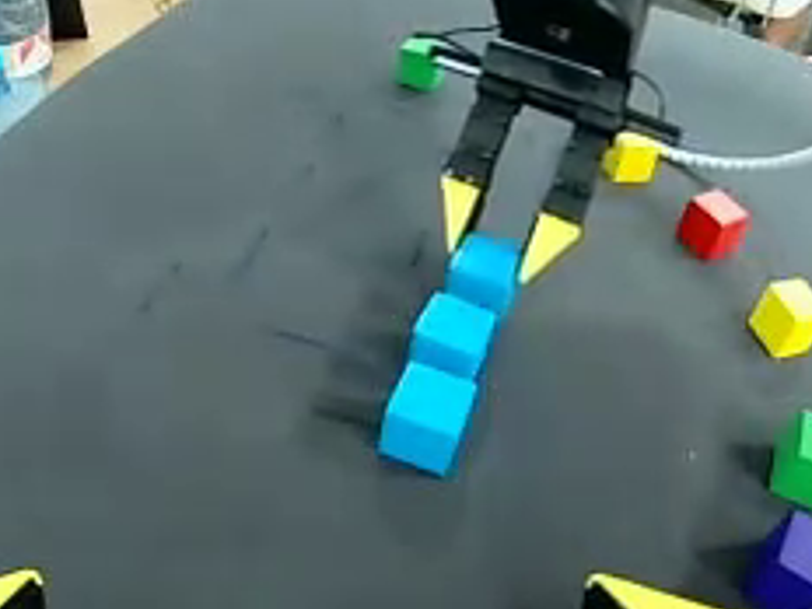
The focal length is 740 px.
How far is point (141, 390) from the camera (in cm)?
32.5
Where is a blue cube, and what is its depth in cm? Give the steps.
Pixel: (428, 414)
Edge pixels: (411, 463), (441, 373)
Size in pixels = sqrt((441 - 411)^2 + (463 - 373)^2) = 95 px
True size ≈ 3.8 cm
Depth = focal length * true size / size in pixels = 740 * 3.8 / 95 = 29.6 cm
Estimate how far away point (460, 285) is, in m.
0.34
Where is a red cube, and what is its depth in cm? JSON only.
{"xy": [715, 222], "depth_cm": 39.0}
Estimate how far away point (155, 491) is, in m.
0.29
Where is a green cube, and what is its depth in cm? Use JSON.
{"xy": [810, 477], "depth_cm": 27.3}
